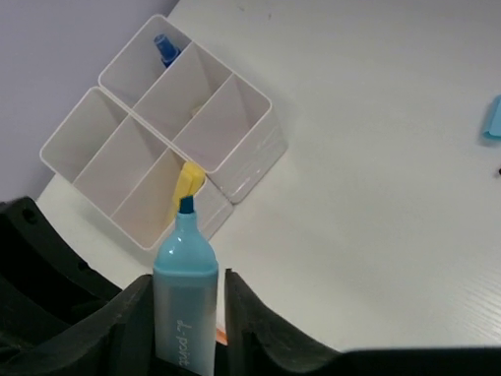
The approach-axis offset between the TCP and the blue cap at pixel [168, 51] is 31cm.
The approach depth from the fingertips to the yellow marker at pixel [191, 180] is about 18cm.
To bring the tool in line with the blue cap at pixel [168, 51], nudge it left.
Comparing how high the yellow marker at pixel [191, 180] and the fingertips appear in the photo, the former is higher.
